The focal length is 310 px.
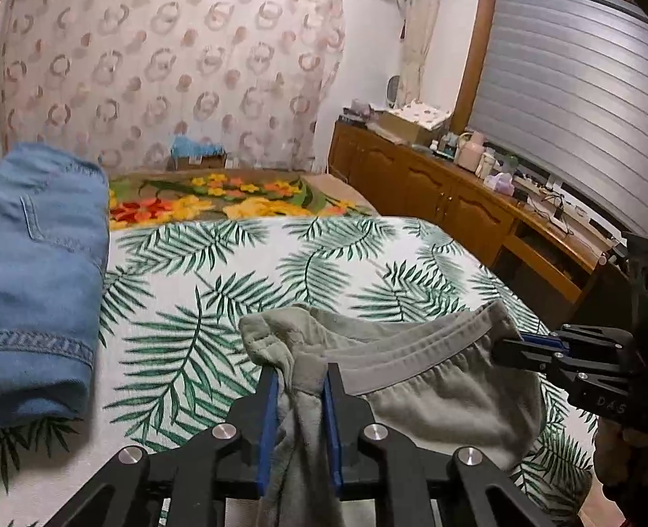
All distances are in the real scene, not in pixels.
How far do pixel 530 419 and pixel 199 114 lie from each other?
2.068m

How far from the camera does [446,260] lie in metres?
0.438

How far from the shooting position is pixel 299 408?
0.109 meters

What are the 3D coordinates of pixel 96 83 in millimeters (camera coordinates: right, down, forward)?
(-1272, -1115, 1223)

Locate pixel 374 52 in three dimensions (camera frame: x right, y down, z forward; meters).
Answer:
(0.414, -1.619, 1.960)

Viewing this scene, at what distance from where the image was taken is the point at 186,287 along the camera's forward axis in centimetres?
25.7

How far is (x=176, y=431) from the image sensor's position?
0.150m

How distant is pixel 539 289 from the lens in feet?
4.137

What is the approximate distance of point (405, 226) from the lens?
0.491m

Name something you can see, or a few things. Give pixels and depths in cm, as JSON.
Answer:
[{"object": "bed", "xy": [188, 282], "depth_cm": 26.3}, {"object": "flowered blanket", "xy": [228, 200], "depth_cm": 109.4}, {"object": "wooden cabinet", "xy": [458, 202], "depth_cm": 145.0}]

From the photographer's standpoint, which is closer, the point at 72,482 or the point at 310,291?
the point at 72,482

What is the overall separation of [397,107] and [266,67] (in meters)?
0.936

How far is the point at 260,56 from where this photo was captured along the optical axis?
165.1cm

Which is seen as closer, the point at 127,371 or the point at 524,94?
the point at 127,371

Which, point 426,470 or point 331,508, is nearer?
point 426,470

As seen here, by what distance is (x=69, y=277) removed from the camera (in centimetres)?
14.7

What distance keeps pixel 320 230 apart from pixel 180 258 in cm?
18.1

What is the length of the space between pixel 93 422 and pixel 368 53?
2529 mm
